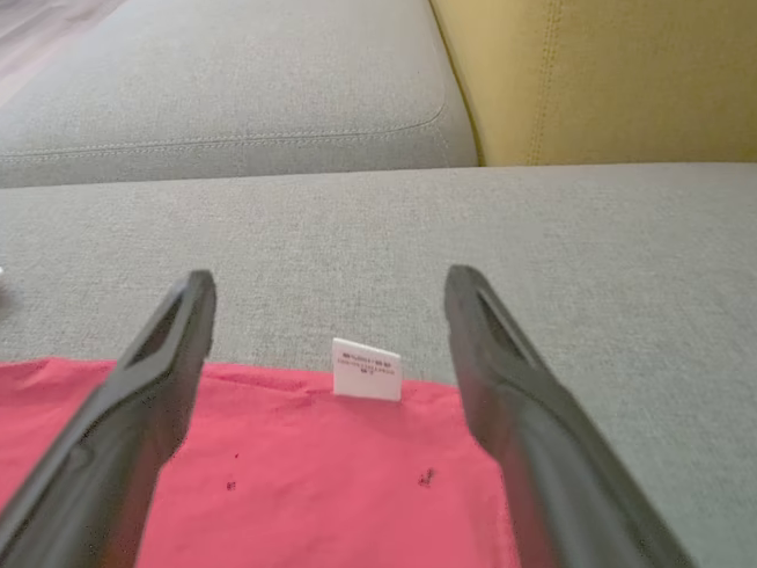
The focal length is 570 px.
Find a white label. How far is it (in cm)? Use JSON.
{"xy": [367, 370], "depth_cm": 22.4}
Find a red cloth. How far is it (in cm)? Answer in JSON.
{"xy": [321, 496], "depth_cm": 19.9}
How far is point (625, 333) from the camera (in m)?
0.257
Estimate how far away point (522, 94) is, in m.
0.506
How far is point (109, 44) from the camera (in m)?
0.756
